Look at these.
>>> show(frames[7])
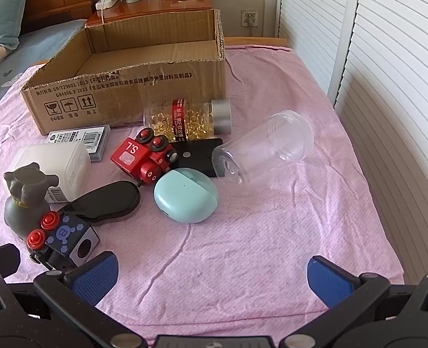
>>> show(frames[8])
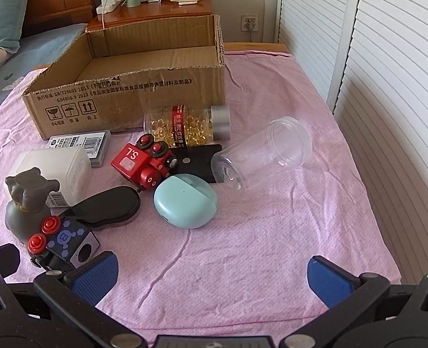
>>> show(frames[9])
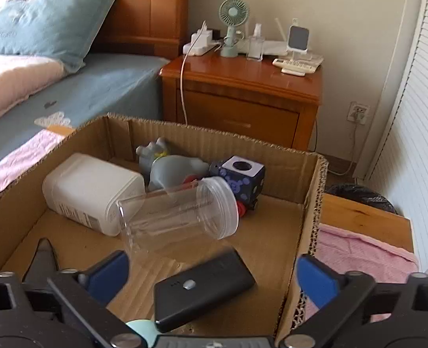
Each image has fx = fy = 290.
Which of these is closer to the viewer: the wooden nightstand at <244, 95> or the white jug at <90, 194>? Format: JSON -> {"answer": "white jug"}
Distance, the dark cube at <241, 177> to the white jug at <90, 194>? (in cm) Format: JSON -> {"answer_cm": 13.5}
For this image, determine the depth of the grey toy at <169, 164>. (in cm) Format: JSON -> {"answer_cm": 28.1}
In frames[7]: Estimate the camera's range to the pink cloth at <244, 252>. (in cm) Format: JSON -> {"answer_cm": 23.4}
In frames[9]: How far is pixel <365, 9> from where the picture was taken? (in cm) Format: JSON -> {"answer_cm": 87.1}
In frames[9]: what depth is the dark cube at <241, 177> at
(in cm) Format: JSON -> {"answer_cm": 25.8}
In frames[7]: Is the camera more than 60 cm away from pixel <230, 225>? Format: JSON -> {"answer": false}
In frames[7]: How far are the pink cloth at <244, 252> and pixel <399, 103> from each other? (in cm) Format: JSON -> {"answer_cm": 43.6}
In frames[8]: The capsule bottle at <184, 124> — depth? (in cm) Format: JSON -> {"answer_cm": 30.8}
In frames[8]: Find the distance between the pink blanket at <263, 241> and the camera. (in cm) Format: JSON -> {"answer_cm": 24.7}
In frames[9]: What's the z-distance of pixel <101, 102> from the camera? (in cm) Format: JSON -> {"answer_cm": 71.5}
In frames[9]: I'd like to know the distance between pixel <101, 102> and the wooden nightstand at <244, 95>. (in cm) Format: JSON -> {"answer_cm": 39.3}
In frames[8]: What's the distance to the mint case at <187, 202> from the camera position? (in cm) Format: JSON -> {"answer_cm": 25.4}
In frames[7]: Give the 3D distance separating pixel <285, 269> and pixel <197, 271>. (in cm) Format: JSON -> {"answer_cm": 7.0}
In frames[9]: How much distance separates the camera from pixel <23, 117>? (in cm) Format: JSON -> {"answer_cm": 64.2}
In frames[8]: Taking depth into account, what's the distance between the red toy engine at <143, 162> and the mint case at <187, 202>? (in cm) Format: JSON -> {"answer_cm": 6.0}
